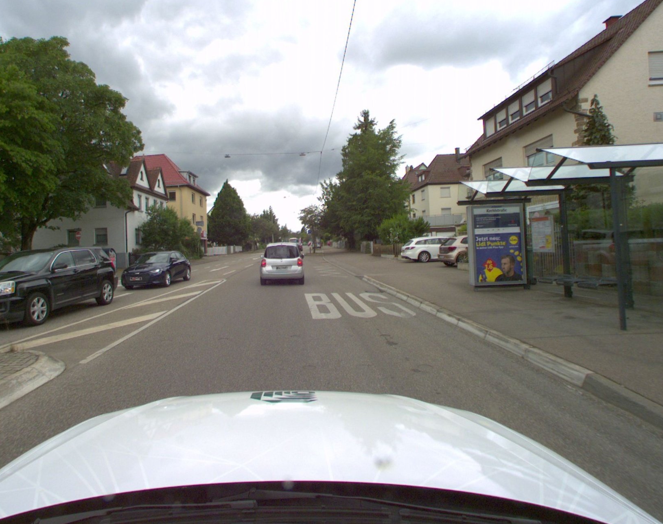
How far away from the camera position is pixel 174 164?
52.8 meters

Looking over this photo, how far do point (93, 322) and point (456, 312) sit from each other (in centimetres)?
724

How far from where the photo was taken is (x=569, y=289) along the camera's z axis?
934 centimetres

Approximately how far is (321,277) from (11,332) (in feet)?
39.6

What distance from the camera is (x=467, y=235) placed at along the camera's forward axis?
1065cm

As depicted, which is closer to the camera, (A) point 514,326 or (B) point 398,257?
(A) point 514,326

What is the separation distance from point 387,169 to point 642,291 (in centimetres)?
3471

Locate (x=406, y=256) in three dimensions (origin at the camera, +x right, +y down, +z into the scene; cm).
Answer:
(428, -37, 2450)

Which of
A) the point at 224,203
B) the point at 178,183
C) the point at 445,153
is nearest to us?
the point at 178,183

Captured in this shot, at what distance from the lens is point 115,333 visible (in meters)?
6.64

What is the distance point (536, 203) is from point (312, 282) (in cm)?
1266

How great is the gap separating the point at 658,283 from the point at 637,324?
11.7 ft

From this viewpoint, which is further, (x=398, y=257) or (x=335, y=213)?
(x=335, y=213)

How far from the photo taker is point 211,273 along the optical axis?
2113 cm

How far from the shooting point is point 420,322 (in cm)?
771

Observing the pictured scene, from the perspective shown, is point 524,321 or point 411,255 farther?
point 411,255

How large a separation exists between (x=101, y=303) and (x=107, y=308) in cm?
98

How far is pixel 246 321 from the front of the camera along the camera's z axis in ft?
25.0

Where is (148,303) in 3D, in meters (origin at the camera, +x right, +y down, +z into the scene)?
(-4.95, 1.12, 10.08)

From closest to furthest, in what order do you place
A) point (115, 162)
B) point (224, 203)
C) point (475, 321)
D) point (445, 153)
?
1. point (475, 321)
2. point (115, 162)
3. point (445, 153)
4. point (224, 203)

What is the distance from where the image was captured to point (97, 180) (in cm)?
2213

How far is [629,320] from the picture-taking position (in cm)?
677

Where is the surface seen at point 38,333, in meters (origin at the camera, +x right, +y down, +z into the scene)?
(-5.56, 1.35, 6.86)
